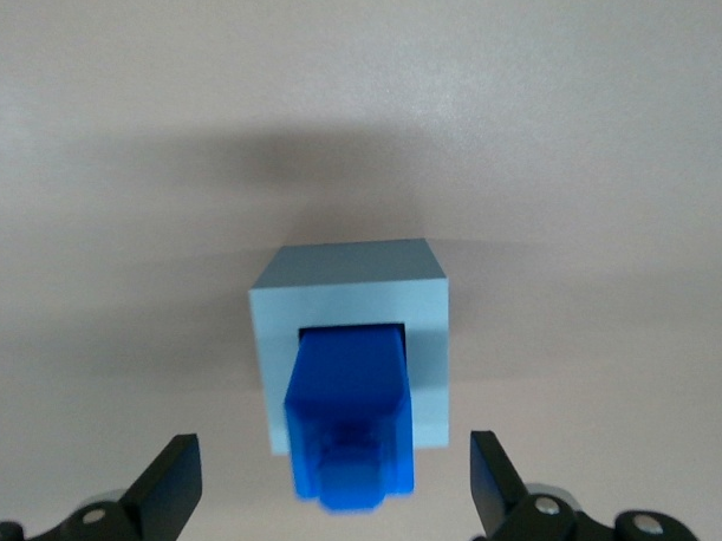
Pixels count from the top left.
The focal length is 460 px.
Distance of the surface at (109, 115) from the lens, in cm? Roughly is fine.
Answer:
26
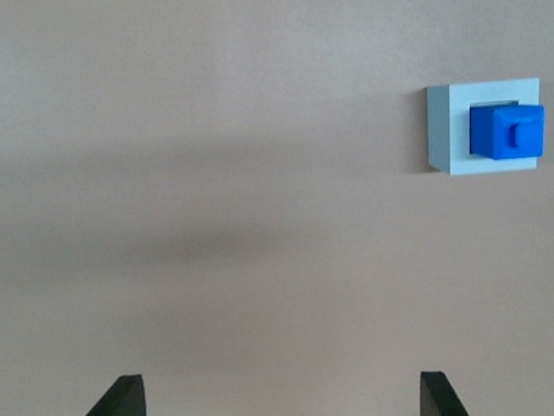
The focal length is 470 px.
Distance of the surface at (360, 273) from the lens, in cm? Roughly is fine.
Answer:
57
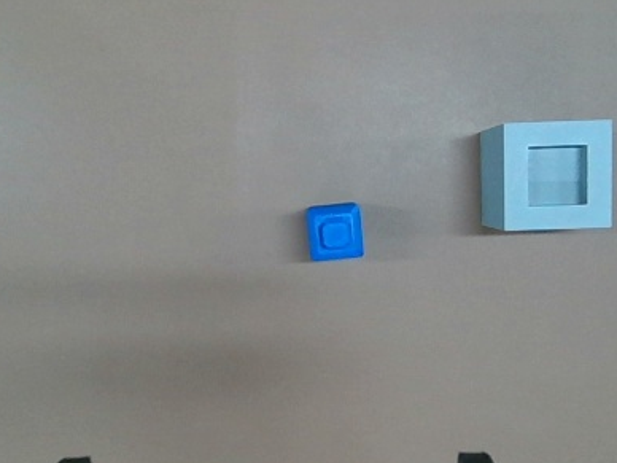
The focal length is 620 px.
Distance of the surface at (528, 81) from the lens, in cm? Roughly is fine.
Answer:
58
